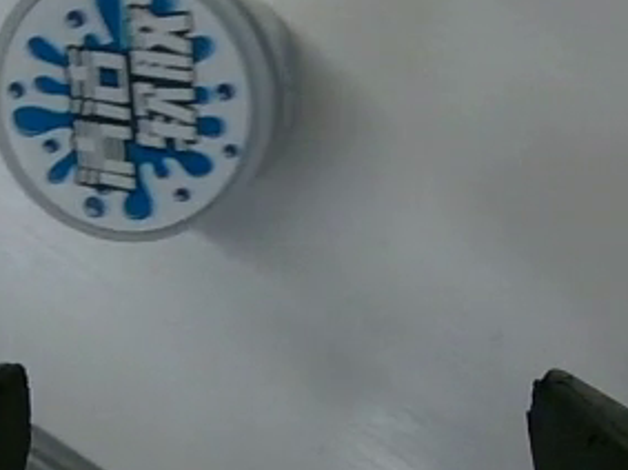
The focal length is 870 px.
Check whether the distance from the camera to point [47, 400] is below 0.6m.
yes

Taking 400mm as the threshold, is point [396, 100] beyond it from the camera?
no

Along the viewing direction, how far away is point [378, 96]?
Its depth is about 25.9cm.

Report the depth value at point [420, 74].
I'd say 25.6cm.

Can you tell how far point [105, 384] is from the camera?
28.8cm, roughly.

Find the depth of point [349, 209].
Estimated at 26.7cm.

